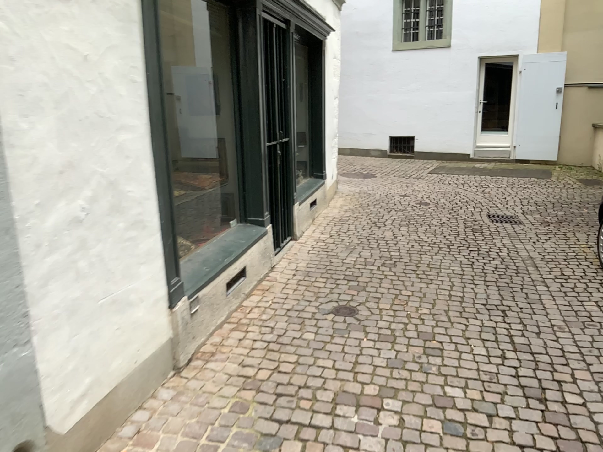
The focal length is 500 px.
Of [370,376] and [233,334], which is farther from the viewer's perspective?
[233,334]

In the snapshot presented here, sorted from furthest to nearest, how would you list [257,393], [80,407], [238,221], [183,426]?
[238,221], [257,393], [183,426], [80,407]

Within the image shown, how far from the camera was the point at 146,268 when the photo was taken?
2.46 m

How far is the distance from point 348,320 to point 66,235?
204 centimetres

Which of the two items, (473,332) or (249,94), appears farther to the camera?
(249,94)

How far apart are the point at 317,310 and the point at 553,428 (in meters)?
1.67

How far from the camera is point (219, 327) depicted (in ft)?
10.8

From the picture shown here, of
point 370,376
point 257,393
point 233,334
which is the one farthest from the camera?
point 233,334

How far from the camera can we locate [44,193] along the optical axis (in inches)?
69.8

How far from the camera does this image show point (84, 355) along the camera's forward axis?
79.7 inches

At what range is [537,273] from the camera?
437cm

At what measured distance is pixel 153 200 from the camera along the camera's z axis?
8.28ft

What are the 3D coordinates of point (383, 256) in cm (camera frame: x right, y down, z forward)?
(84, 29, 483)

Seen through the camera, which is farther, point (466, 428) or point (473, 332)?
point (473, 332)

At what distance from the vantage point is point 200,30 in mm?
3879

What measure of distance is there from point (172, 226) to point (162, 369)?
2.48 feet

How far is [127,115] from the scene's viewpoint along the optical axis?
2277 mm

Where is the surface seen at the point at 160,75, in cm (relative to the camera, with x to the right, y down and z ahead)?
(-70, -77, 258)

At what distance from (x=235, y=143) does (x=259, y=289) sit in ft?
3.90

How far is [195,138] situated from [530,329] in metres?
2.85

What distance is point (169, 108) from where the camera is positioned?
4.02 m

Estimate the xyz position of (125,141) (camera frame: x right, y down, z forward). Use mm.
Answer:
(-773, -383, 2266)

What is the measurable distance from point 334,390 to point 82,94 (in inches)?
71.2
